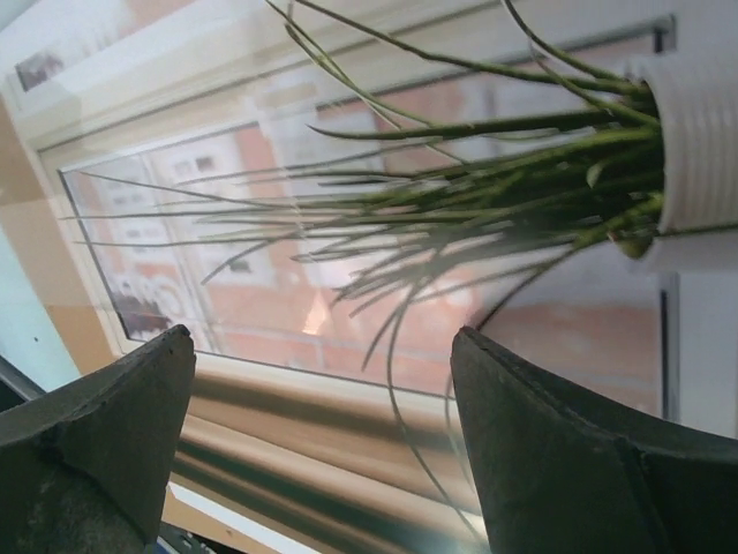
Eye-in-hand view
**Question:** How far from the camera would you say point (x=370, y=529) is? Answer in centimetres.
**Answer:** Estimated at 22.3 centimetres.

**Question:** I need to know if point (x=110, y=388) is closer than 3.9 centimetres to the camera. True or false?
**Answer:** false

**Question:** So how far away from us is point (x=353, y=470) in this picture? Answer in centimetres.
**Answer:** Estimated at 21.2 centimetres.

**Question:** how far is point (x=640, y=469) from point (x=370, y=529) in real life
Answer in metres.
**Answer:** About 0.187 metres apart.

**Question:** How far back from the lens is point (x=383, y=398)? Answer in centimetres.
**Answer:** 18.5 centimetres from the camera.

